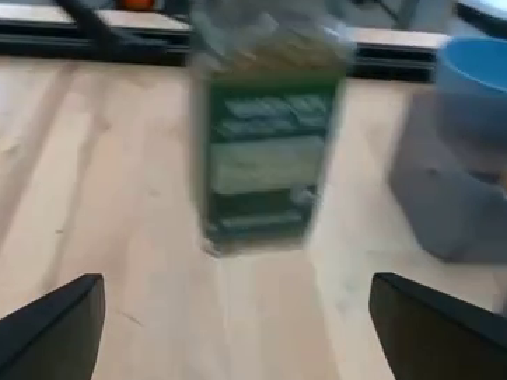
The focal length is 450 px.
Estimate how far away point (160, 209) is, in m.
0.380
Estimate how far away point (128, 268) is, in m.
0.332
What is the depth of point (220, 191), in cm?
14.1
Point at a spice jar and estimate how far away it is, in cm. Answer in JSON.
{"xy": [275, 46], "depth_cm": 11.8}
